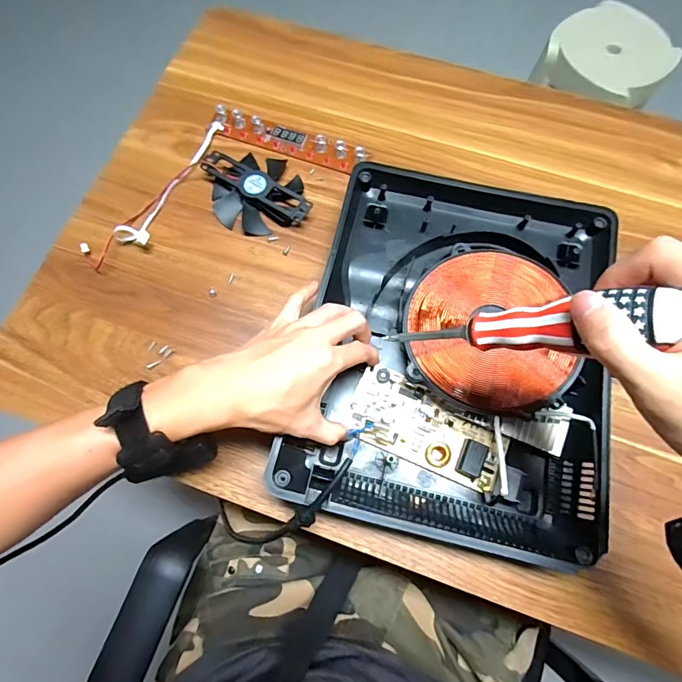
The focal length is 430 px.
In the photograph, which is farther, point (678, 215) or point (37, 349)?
point (678, 215)

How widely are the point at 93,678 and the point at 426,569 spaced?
355 millimetres

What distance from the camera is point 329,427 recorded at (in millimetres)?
367

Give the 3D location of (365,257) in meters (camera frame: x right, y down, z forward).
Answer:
(0.026, -0.088, 0.450)

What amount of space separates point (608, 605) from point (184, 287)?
509 mm

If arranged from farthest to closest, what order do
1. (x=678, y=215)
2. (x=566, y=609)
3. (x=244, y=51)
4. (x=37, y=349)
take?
(x=244, y=51), (x=678, y=215), (x=37, y=349), (x=566, y=609)

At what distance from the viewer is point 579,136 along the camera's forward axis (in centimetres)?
55.8

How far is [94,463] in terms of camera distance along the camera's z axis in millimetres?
289

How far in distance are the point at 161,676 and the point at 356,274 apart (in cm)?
51.3

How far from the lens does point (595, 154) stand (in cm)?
55.2

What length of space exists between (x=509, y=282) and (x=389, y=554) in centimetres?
27.2

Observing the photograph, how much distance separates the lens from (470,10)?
2.043 metres

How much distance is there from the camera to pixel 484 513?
37.8 centimetres

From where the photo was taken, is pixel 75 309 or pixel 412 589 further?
pixel 412 589

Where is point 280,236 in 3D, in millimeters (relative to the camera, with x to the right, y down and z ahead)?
(-68, -119, 487)

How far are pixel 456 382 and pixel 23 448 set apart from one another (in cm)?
32.7

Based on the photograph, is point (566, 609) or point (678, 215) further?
point (678, 215)

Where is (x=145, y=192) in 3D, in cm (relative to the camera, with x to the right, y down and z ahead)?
(-22.8, -17.3, 49.9)

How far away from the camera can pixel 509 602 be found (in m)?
0.372

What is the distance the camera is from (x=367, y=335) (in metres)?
0.392

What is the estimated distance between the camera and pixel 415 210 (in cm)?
46.7

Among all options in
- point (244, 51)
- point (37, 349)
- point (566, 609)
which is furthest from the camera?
point (244, 51)

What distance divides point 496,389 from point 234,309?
0.276 meters
